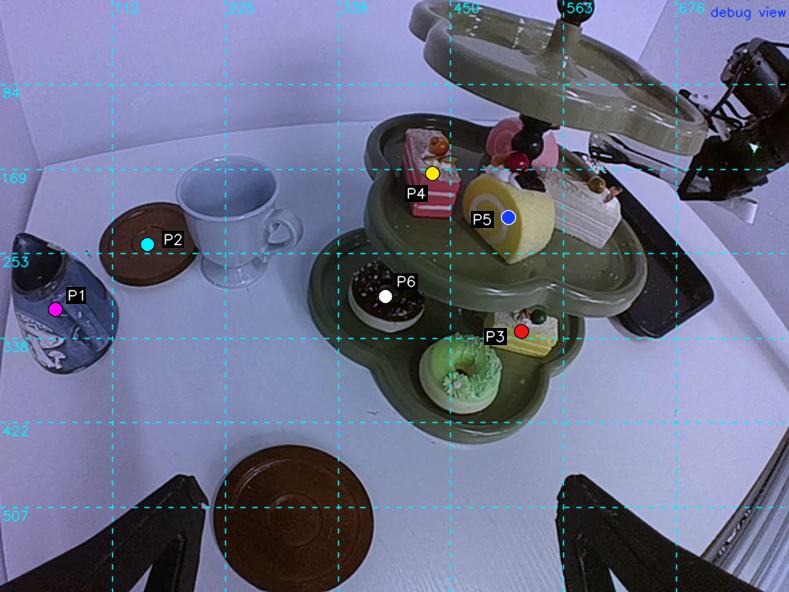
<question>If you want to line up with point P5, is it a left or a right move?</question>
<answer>Right</answer>
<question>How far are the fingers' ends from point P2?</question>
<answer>About 38.3 cm</answer>
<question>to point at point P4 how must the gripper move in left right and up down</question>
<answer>Right by 3.2 cm, up by 4.4 cm</answer>
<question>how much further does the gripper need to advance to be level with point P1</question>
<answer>About 15.3 cm</answer>
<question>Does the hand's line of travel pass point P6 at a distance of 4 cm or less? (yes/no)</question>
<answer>No</answer>
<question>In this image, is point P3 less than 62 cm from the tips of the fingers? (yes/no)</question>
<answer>Yes</answer>
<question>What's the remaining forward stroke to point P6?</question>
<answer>About 26.3 cm</answer>
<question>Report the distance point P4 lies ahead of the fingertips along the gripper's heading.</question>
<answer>About 20.4 cm</answer>
